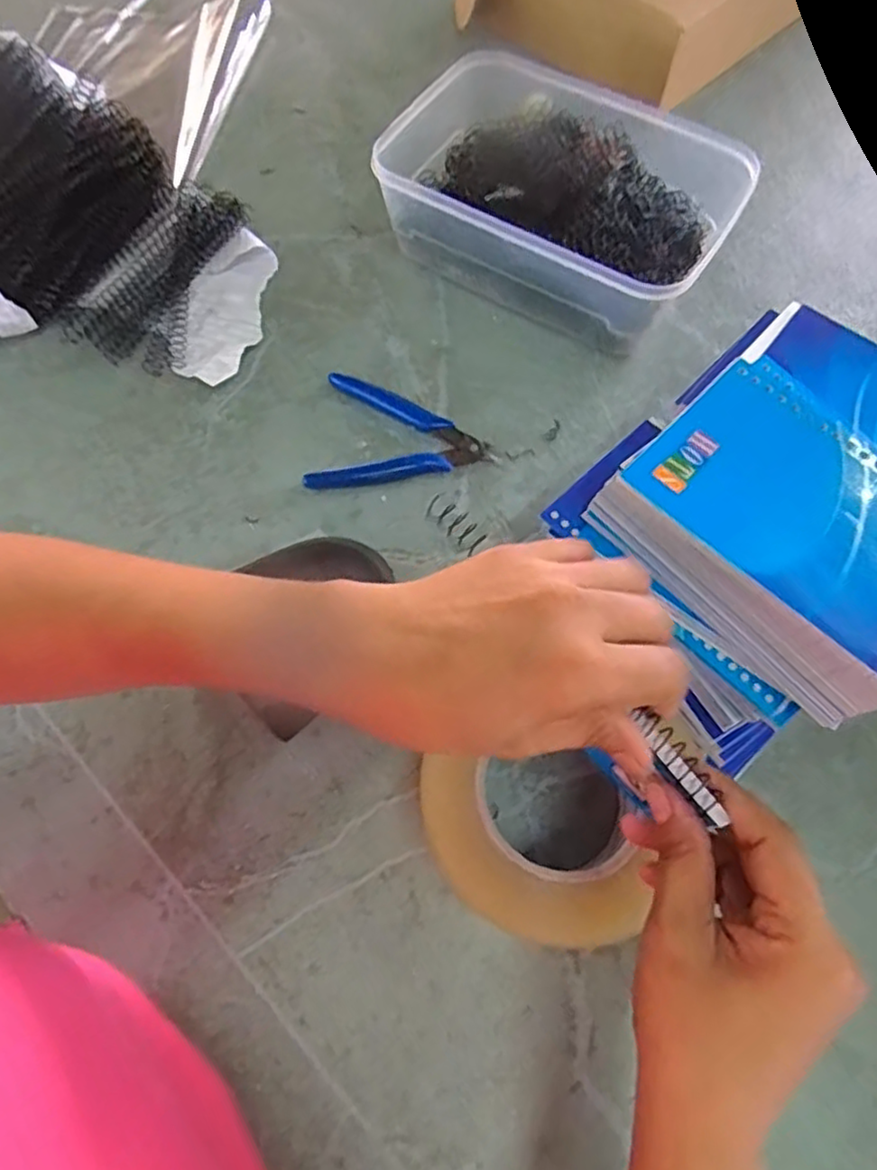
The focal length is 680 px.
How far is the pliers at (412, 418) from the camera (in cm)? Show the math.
Edge pixels: (303, 483), (492, 455)
True size across the view ≈ 12.6 cm
Size in the image = √((492 − 303)² + (483 − 455)²) = 191 px
Depth = focal length × true size / size in the image = 680 × 12.6 / 191 = 44.9 cm
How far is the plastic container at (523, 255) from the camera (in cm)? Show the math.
Edge pixels: (388, 126), (710, 263)
True size across the view ≈ 25.2 cm
Size in the image = √((710 − 388)² + (263 − 126)²) = 350 px
Depth = focal length × true size / size in the image = 680 × 25.2 / 350 = 49.0 cm
